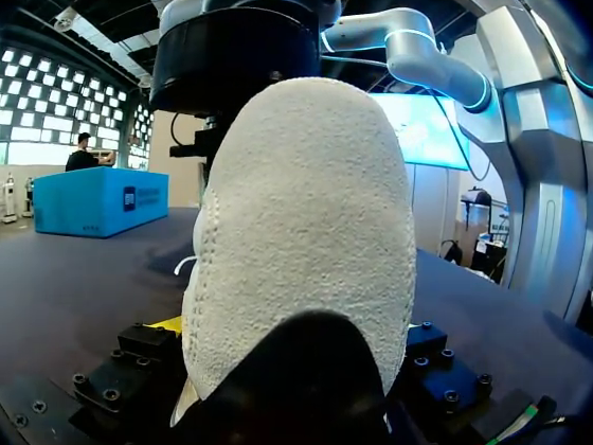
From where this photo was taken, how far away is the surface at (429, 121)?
1.522 meters
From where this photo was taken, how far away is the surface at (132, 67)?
3.567 meters
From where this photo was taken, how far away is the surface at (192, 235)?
0.419 meters
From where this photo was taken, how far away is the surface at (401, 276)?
0.053 meters
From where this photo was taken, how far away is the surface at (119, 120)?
4.438 meters
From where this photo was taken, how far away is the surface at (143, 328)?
0.064 meters
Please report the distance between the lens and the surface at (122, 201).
0.377 meters
